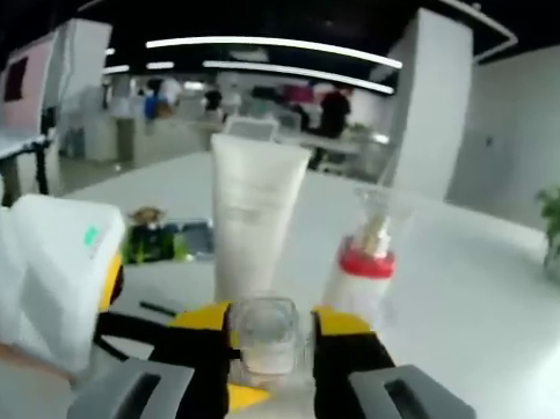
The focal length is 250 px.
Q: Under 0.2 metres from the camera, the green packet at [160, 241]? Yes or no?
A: No.
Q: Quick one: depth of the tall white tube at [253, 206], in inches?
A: It's about 6.1 inches away.
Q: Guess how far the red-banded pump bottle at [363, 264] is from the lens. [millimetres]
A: I'd say 151 millimetres.
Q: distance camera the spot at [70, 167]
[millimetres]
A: Around 2413 millimetres.
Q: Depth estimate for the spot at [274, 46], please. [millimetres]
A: It's about 3449 millimetres away.
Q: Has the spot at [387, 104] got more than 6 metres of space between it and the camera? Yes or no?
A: No.
